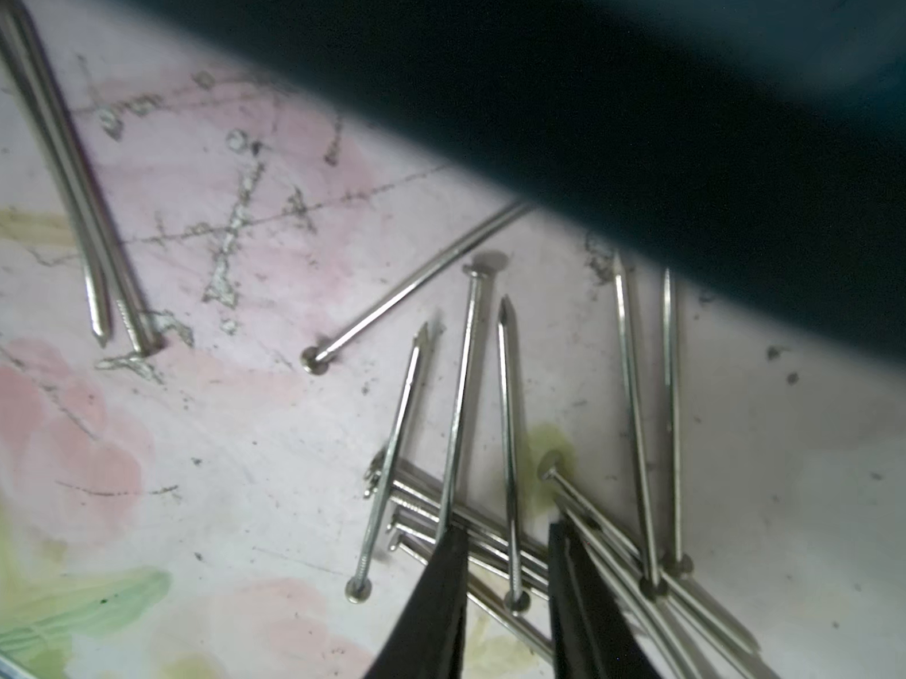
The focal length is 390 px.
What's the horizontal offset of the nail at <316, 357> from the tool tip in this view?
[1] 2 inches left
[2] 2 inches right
1

